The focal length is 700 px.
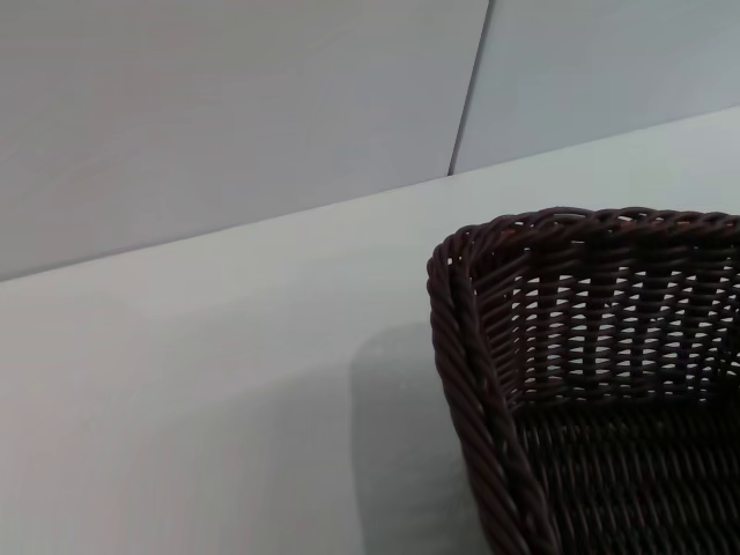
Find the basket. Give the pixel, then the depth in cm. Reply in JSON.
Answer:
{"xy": [600, 383], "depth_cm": 37.0}

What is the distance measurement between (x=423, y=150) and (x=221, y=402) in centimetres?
22.8

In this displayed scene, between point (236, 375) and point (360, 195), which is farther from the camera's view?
point (360, 195)

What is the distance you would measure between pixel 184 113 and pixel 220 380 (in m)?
0.14

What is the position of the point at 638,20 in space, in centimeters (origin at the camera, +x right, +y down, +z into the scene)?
(20.0, -18.9, 51.5)

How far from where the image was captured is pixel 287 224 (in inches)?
18.19

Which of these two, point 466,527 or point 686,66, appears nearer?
point 466,527

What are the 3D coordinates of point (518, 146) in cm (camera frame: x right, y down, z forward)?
(11.9, -10.2, 53.8)

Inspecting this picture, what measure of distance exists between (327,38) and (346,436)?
0.21 meters

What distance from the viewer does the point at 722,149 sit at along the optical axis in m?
0.61

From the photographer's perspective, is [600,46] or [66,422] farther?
[600,46]

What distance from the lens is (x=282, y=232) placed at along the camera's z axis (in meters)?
0.46

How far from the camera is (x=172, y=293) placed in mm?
410

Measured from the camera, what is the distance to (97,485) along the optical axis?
321 mm

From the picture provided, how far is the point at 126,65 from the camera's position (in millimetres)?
334

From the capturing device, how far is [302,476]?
33.4 cm

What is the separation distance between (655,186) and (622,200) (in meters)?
0.04

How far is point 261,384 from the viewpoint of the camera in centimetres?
37.1
